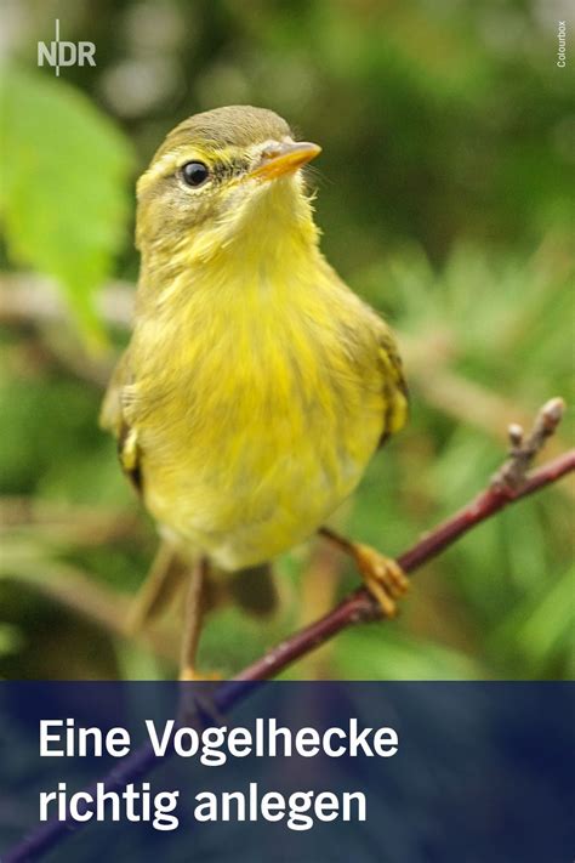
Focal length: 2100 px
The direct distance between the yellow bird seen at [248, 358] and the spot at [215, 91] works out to 13 centimeters.
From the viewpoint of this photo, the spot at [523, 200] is 41 centimeters away.
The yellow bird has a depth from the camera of 29 centimeters.
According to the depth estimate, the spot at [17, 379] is 41 centimeters from the camera.
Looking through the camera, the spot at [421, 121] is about 41 centimeters away.
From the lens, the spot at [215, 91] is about 40 centimeters away.
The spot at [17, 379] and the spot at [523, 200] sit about 10 centimeters from each other.
